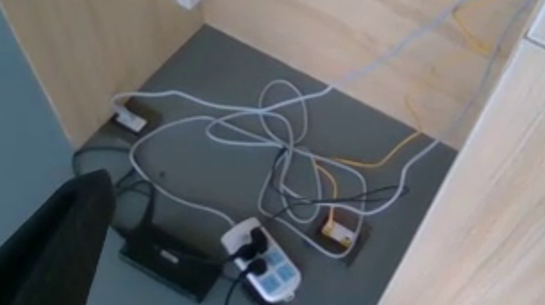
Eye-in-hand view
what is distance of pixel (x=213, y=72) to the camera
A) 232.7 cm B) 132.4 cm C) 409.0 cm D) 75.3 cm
B)
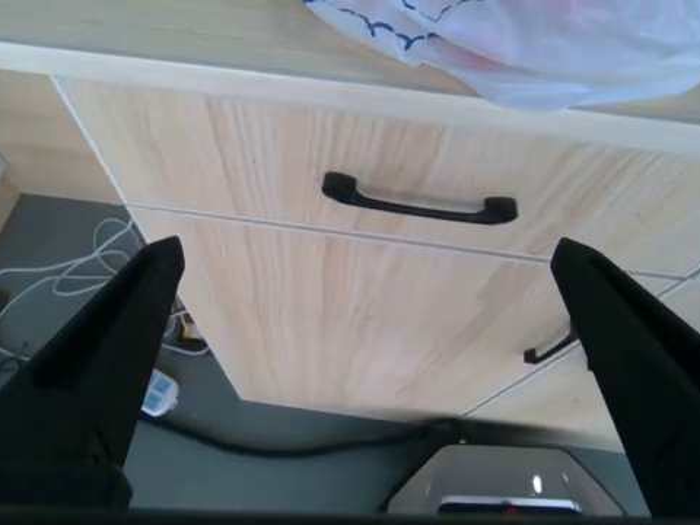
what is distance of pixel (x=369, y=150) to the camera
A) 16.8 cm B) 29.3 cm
B)
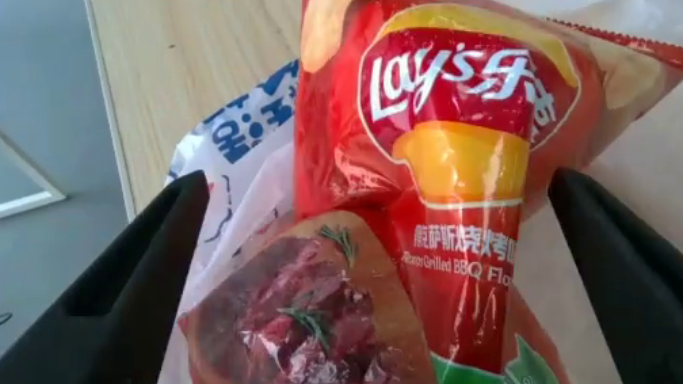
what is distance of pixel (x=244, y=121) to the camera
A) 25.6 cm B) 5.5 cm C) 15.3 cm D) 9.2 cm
A)
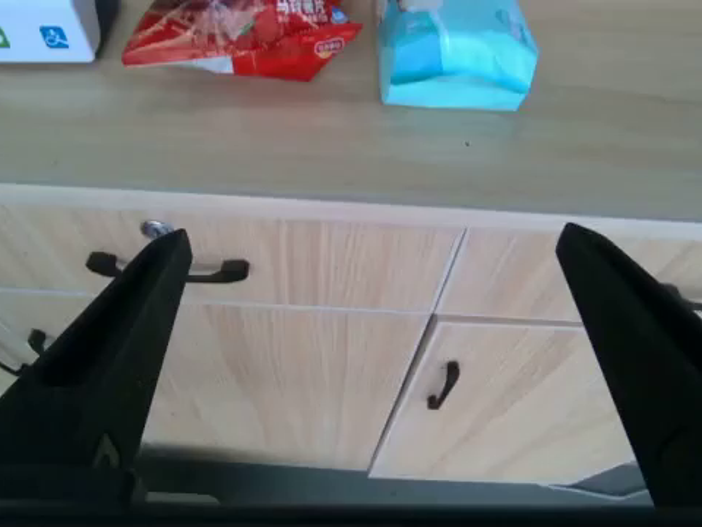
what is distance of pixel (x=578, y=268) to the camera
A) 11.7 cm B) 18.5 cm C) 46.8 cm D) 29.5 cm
A)
